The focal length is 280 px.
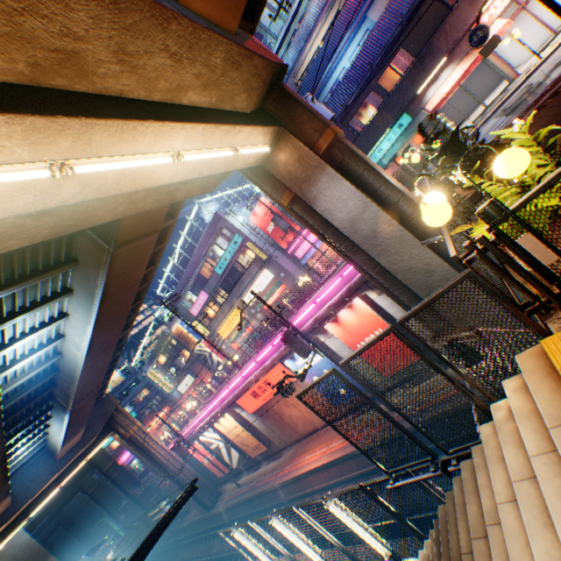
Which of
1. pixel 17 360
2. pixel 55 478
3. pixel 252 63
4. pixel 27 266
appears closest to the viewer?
pixel 252 63

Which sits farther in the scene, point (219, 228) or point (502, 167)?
point (219, 228)

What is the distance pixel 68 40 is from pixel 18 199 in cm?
218

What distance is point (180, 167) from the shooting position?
6.45 metres

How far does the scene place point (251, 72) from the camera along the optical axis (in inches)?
286

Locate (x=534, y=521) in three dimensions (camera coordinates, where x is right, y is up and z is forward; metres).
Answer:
(2.31, -2.20, 2.56)

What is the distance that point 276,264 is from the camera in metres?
28.5

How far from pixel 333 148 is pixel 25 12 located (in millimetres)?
8349

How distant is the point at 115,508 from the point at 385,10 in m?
67.0

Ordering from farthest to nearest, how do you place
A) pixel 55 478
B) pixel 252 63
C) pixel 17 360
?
1. pixel 55 478
2. pixel 17 360
3. pixel 252 63

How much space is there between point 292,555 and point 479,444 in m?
8.21

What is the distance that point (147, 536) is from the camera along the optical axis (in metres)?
9.19

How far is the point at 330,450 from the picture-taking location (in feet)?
57.2

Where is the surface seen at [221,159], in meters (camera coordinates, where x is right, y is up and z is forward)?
(-1.64, 3.36, 7.77)

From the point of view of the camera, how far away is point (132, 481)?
36406mm

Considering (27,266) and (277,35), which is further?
(277,35)

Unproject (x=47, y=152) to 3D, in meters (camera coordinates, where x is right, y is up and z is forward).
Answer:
(-3.11, 1.70, 3.75)

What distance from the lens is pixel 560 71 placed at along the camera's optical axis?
445 inches

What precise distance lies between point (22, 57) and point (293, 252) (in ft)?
88.0

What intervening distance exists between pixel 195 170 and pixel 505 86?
22.8 metres

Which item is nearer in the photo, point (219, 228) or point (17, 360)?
point (17, 360)

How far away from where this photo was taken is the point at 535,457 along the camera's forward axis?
268 centimetres

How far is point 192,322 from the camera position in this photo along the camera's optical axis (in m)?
37.4
